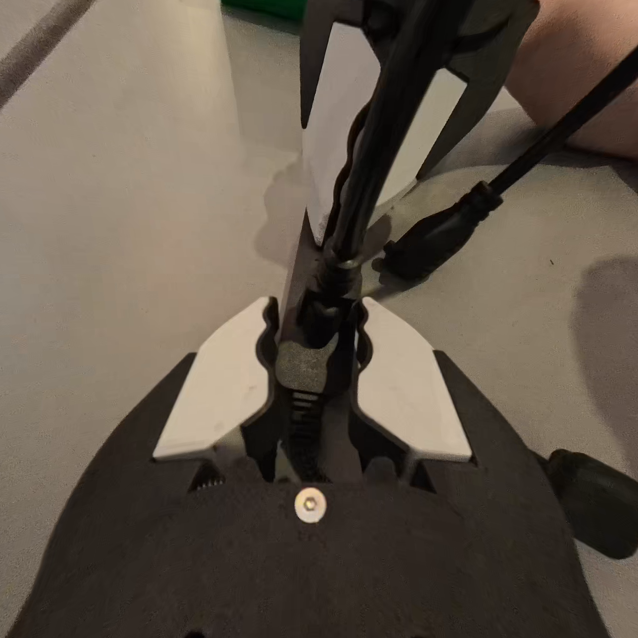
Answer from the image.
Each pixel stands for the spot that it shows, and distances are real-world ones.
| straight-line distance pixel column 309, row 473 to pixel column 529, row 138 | 366 mm |
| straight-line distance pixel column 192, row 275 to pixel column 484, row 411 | 160 mm |
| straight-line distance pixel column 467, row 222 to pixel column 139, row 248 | 192 mm |
